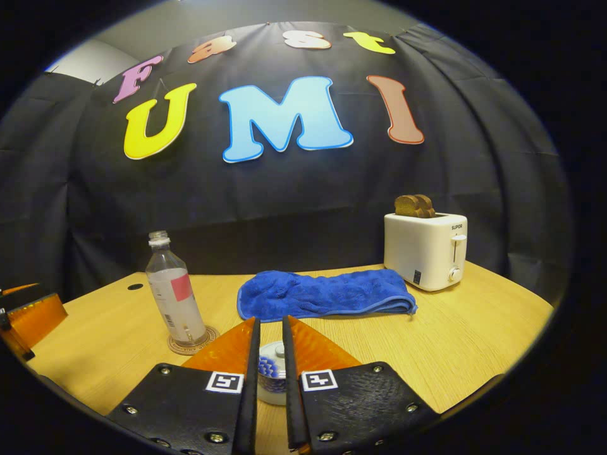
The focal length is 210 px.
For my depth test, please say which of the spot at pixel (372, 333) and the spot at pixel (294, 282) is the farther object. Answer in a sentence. I think the spot at pixel (294, 282).
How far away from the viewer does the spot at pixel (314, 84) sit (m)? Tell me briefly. Roughly 0.512m.
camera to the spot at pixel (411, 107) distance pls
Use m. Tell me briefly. Roughly 0.530m.
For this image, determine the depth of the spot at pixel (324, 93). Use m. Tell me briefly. Close to 0.514m.
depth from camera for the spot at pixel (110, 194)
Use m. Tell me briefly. Around 0.493m.
